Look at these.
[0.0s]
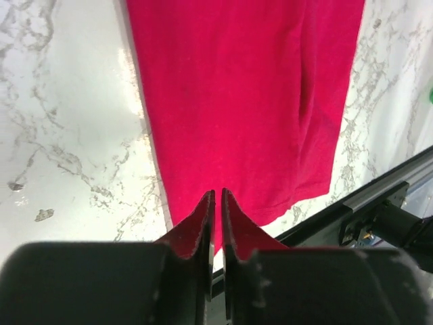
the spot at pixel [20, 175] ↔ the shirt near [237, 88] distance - 14.9 cm
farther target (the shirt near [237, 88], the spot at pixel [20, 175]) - the shirt near [237, 88]
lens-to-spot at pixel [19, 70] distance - 12.9 cm
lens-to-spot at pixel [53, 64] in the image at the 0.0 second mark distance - 13.6 cm
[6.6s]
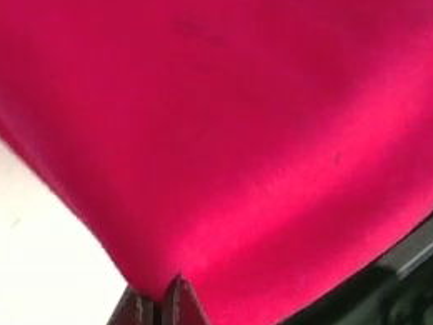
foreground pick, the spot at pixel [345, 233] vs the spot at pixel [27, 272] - the spot at pixel [345, 233]
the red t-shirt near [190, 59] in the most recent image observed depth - 18.1 cm
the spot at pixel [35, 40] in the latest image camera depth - 16.5 cm
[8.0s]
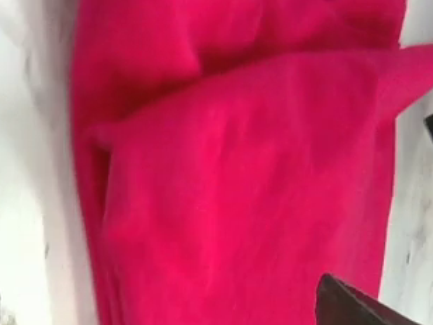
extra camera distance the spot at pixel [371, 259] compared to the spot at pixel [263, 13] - 11.7 cm
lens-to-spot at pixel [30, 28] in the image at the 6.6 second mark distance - 16.7 cm
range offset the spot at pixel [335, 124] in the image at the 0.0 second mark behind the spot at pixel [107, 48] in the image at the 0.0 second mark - 13.8 cm
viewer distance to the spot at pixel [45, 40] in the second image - 16.6 cm
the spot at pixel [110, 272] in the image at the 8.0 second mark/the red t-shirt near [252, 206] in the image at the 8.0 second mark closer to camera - the spot at pixel [110, 272] in the image at the 8.0 second mark
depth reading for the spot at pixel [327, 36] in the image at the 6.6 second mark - 20.7 cm
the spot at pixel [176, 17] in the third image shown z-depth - 18.7 cm
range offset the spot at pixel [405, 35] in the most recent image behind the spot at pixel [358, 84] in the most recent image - 13.3 cm
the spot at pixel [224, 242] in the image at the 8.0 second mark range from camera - 22.1 cm
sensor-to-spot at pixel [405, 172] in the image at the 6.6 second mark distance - 21.0 cm
